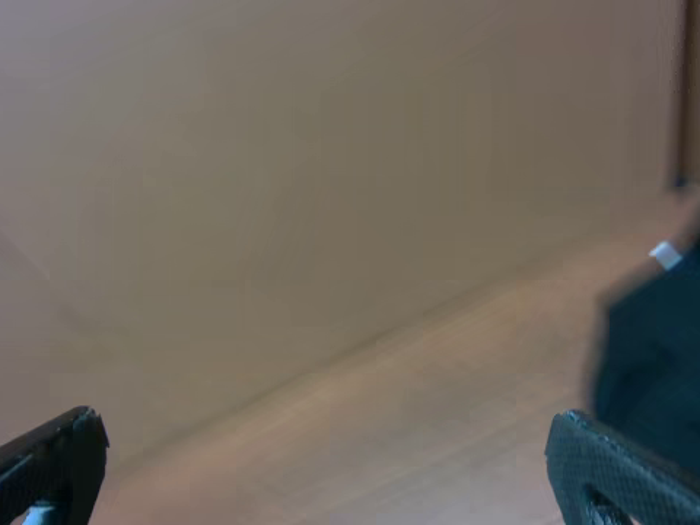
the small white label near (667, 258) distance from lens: 53.3 cm.
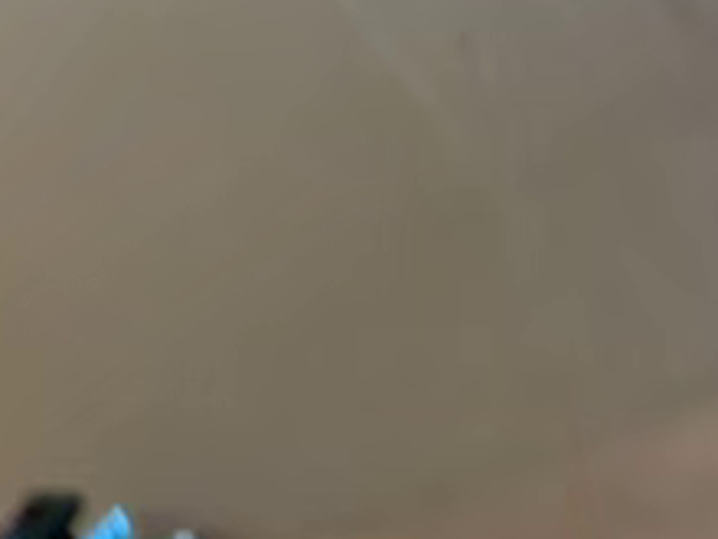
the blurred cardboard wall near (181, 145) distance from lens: 73.3 cm.
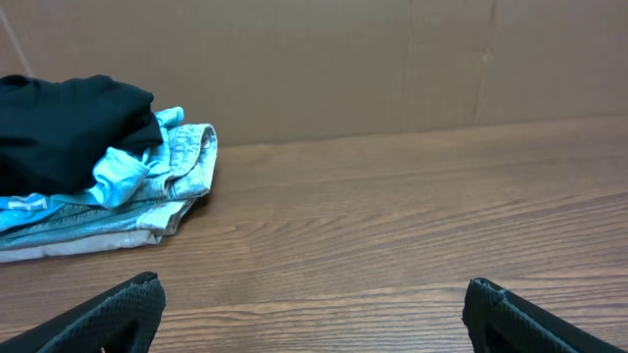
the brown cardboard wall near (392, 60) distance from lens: 56.2 cm.
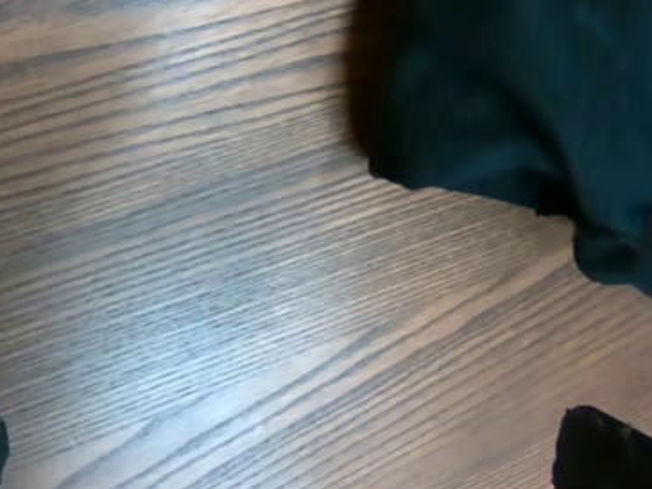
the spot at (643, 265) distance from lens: 26.1 cm.
